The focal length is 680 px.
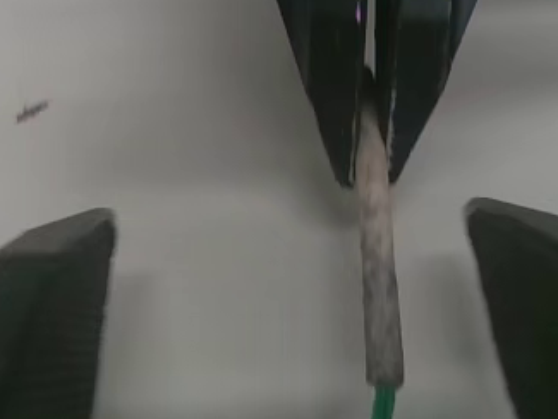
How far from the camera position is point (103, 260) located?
0.291 feet

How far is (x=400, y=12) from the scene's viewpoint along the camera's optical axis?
9.6 cm

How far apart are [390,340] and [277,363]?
0.089 feet

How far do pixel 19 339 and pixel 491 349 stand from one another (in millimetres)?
66

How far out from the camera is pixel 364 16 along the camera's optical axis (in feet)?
0.318

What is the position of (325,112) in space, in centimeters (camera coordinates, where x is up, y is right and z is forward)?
(1.5, 0.7, 10.3)

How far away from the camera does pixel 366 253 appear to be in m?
0.099

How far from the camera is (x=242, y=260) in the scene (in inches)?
4.74

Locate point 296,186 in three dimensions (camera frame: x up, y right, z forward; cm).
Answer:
(0.4, 0.3, 12.3)

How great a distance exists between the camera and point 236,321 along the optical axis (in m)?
0.117

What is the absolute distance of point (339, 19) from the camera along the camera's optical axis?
96 millimetres

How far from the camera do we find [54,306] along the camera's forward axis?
69 mm

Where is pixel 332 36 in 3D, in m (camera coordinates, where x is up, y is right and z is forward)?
(0.025, 0.008, 0.098)

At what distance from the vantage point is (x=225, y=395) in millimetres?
112

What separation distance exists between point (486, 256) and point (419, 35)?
3.2cm

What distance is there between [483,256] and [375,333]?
0.018 m
